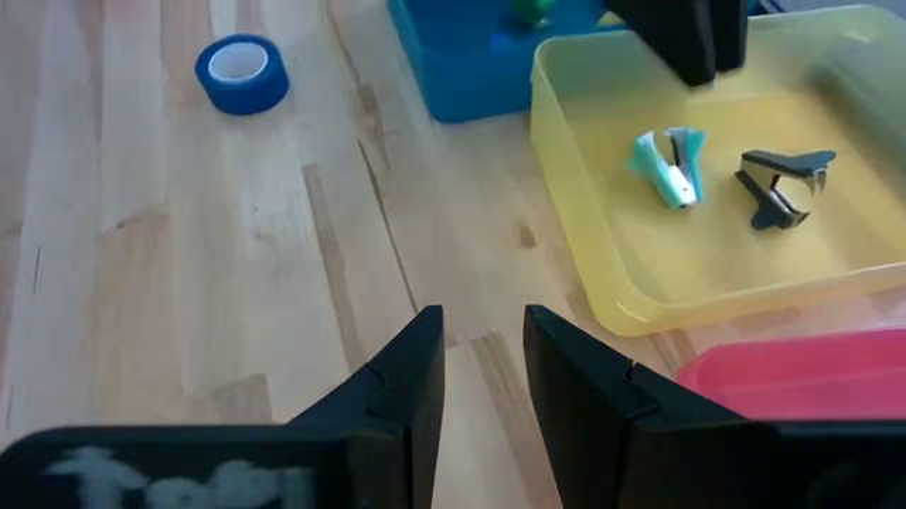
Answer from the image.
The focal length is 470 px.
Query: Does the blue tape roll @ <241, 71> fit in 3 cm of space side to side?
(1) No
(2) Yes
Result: 1
